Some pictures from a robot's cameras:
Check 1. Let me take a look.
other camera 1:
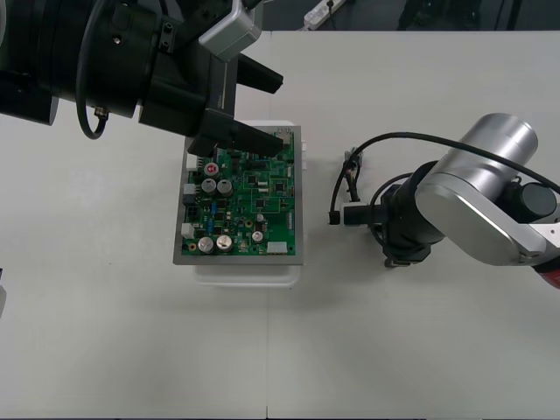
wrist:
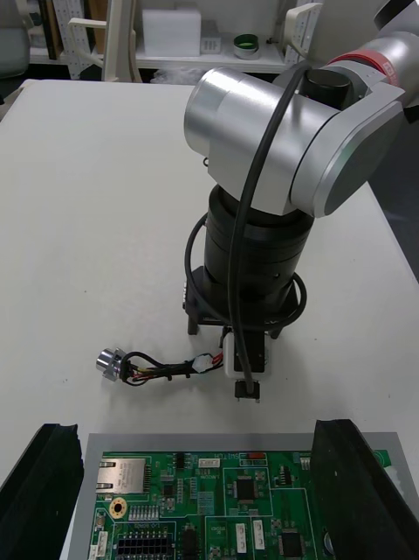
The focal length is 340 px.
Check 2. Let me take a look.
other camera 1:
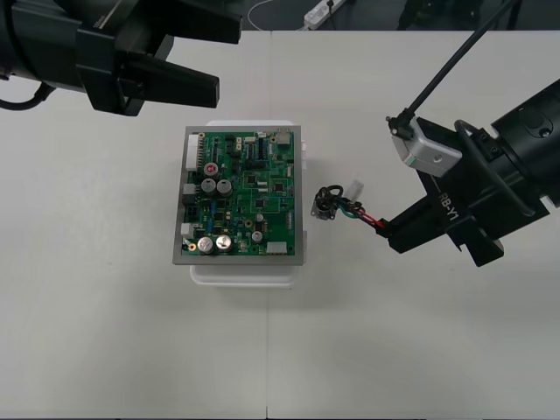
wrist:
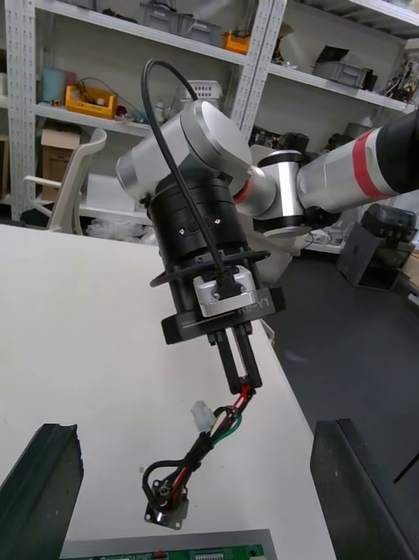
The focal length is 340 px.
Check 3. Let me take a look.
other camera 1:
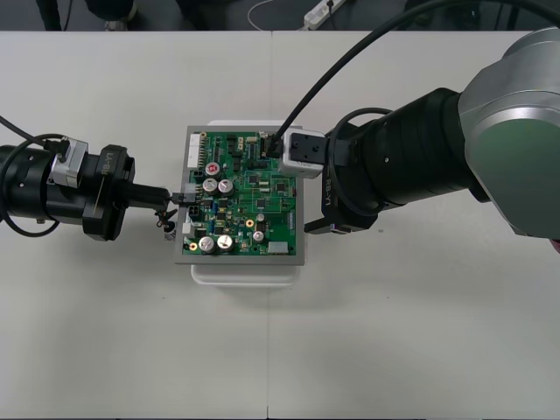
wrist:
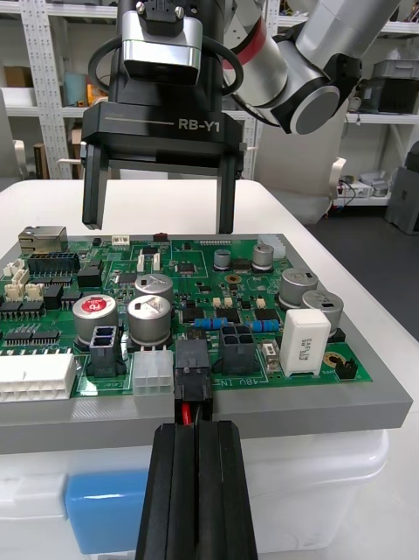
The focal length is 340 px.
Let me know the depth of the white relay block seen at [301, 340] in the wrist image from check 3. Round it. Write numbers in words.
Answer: Twelve centimetres.
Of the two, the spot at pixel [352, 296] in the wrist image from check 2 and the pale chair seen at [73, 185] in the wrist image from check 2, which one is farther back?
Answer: The spot at pixel [352, 296] in the wrist image from check 2.
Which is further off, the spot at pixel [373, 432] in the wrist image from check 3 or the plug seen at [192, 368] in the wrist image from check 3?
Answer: The spot at pixel [373, 432] in the wrist image from check 3.
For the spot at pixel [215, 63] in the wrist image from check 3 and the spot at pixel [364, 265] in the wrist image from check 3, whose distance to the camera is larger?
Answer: The spot at pixel [364, 265] in the wrist image from check 3.
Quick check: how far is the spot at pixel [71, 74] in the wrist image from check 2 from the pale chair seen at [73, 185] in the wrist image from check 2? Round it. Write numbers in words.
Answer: One hundred ninety-four centimetres.
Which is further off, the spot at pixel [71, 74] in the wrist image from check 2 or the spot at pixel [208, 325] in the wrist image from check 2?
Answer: The spot at pixel [71, 74] in the wrist image from check 2.
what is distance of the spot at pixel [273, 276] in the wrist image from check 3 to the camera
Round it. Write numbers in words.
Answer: Twenty centimetres.
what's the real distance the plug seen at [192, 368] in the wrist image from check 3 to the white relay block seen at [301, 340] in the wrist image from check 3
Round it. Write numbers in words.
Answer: Four centimetres.
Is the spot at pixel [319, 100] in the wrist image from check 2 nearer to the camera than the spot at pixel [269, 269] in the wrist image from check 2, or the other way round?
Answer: The spot at pixel [269, 269] in the wrist image from check 2.
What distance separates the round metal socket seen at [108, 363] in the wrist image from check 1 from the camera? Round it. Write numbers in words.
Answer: Thirty-seven centimetres.
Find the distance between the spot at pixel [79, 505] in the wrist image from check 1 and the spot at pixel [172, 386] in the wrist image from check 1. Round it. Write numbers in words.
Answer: Twenty-one centimetres.
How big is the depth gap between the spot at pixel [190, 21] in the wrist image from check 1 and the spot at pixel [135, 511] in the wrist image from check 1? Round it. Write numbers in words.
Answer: One hundred ninety-eight centimetres.
